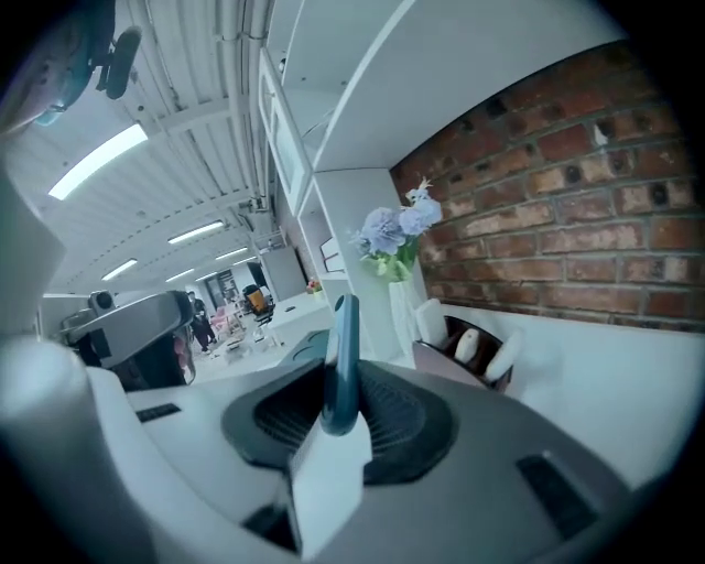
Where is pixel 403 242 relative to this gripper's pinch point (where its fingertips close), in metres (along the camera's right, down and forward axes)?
(0.110, -0.117, 0.161)

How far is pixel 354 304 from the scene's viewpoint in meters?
0.126

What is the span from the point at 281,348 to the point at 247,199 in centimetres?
273.2

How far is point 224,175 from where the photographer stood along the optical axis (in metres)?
2.033

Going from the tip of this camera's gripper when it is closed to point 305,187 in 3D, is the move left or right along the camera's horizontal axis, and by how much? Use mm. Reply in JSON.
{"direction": "left", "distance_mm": 91}

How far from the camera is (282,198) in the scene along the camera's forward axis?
91.87 inches

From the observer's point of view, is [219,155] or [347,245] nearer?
[347,245]

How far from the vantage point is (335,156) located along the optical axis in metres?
0.303

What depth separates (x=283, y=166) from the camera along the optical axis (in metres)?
0.521

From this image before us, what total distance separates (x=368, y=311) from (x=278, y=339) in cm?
266.7

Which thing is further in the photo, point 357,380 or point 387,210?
point 387,210

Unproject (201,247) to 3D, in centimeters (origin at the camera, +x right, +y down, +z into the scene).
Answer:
(-328.0, -77.7, 315.8)

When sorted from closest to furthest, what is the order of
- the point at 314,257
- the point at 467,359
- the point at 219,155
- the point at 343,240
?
1. the point at 467,359
2. the point at 343,240
3. the point at 314,257
4. the point at 219,155

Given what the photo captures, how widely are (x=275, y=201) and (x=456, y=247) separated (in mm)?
3237

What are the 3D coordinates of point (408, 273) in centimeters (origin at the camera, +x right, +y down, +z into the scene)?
(11.0, -1.2, 26.8)

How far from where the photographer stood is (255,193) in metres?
2.355

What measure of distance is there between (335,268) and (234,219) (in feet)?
12.526

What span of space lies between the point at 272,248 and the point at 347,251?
248.6 cm

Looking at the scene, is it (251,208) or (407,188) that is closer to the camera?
(407,188)

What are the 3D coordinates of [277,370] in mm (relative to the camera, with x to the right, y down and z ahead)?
(-34, 48, 79)

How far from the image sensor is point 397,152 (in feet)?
1.123

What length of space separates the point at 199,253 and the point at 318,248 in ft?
13.553

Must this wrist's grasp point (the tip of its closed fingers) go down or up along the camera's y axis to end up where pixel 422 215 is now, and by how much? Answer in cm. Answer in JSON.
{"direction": "up", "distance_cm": 14.5}

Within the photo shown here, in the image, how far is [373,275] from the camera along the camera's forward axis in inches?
15.56

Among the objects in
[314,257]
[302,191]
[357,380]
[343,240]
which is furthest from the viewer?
[314,257]

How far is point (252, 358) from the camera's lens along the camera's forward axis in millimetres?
2337

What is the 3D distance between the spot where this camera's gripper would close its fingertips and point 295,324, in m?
1.187
